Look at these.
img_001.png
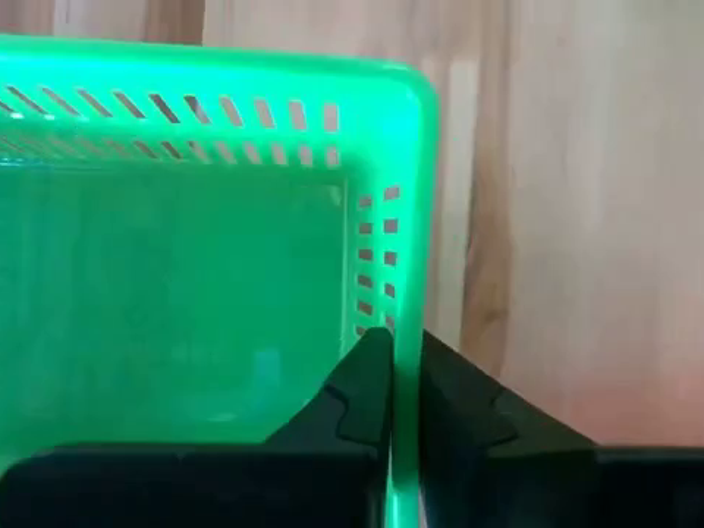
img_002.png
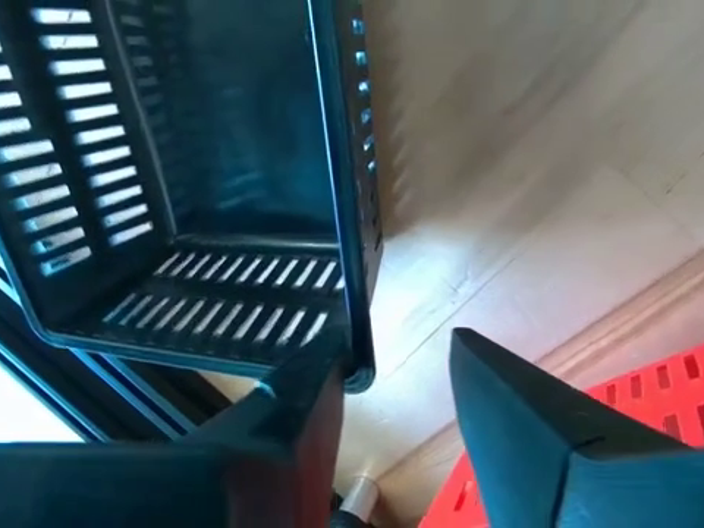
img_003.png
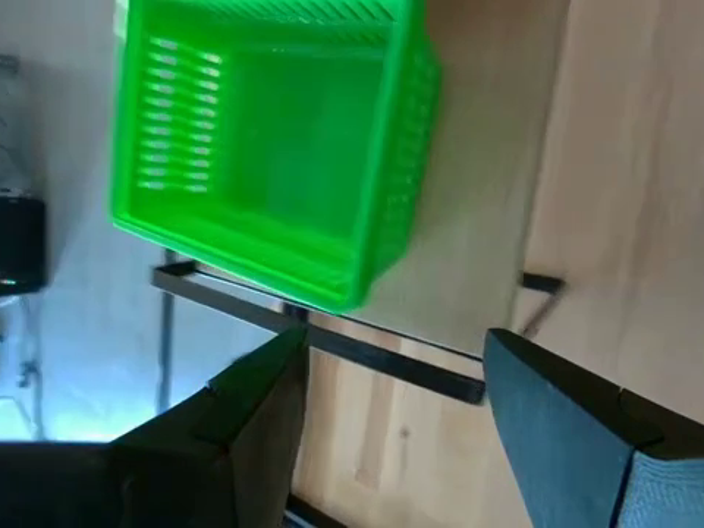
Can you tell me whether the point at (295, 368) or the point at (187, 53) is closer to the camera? the point at (295, 368)
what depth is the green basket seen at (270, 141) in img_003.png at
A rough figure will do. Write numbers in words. two hundred fifty-two millimetres
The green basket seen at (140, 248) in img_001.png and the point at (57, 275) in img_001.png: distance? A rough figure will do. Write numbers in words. twenty-five millimetres
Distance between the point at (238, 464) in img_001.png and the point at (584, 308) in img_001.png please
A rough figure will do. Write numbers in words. one hundred forty-six millimetres
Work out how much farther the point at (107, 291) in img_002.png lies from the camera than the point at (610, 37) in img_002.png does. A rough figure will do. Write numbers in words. fifty-three millimetres
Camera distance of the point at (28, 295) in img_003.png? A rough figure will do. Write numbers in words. two thousand seven hundred one millimetres
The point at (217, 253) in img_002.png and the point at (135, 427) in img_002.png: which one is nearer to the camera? the point at (217, 253) in img_002.png
